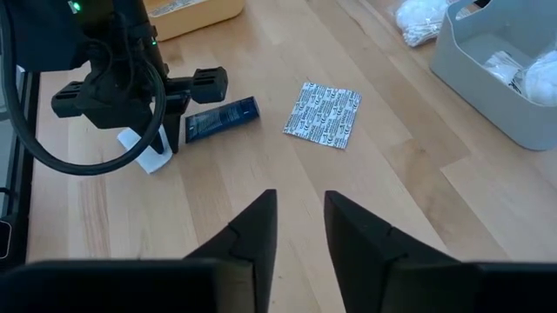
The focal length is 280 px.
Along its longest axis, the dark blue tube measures 10.1 centimetres.
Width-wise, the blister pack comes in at 8.2 centimetres.
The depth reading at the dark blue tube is 36.6 centimetres.
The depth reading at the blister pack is 37.1 centimetres.
